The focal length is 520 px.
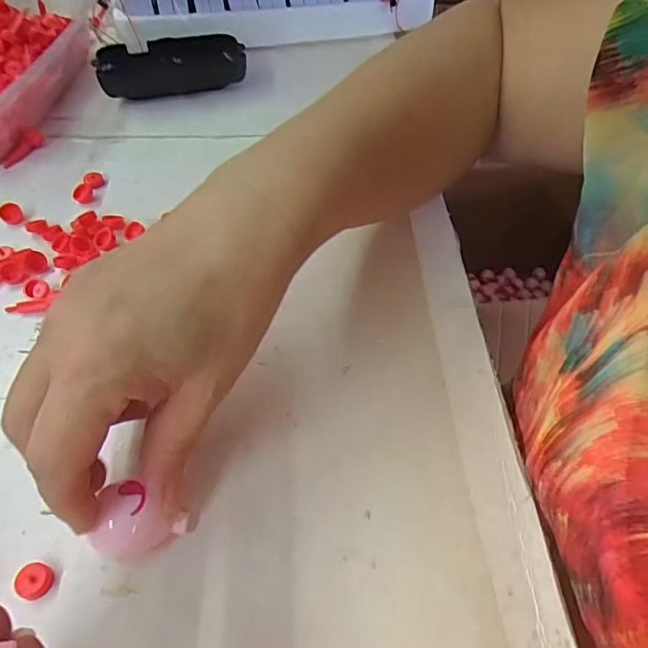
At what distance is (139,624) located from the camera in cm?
18.9

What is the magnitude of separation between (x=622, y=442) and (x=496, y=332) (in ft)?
2.27

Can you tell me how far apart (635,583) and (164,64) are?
0.45 metres

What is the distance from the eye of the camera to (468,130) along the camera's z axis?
0.28m

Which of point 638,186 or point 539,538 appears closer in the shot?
point 539,538

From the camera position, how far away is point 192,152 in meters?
0.37

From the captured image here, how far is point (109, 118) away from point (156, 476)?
30.1cm

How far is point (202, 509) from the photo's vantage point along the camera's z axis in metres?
0.22

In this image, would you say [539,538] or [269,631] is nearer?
[269,631]

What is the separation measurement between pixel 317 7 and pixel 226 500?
1.371 ft

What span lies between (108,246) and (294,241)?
6.22 inches

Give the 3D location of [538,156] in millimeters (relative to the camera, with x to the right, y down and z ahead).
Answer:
(122, -95, 297)

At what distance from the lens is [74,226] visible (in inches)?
11.91

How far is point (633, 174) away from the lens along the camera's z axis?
233mm

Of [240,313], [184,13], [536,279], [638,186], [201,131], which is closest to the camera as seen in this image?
[240,313]

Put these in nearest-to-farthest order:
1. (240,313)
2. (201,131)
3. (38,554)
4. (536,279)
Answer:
(240,313), (38,554), (201,131), (536,279)

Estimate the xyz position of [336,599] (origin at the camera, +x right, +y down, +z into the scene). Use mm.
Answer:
(5, 103, 195)

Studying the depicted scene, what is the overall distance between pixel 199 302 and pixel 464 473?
0.14m

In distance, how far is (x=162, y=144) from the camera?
0.37 metres

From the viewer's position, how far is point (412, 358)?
266 mm

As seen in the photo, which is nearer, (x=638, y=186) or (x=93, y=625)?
(x=93, y=625)

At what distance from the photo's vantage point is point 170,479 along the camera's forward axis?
0.20 m

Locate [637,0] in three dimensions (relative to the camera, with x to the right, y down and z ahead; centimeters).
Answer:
(12.0, -12.4, 19.9)
